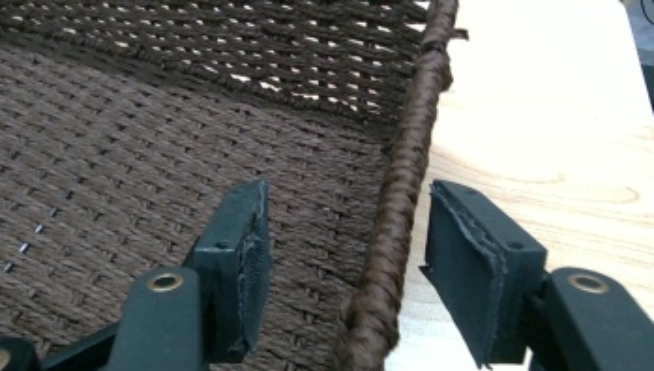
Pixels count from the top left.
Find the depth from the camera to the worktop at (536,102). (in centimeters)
The camera is 29.6 centimeters from the worktop at (536,102).
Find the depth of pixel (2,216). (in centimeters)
The camera is 21.5 centimeters from pixel (2,216).
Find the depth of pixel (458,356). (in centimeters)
The camera is 19.3 centimeters from pixel (458,356).
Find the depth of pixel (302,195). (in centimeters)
The camera is 23.1 centimeters from pixel (302,195).
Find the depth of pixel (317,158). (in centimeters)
The camera is 24.6 centimeters from pixel (317,158).
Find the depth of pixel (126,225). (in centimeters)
The camera is 21.5 centimeters from pixel (126,225).
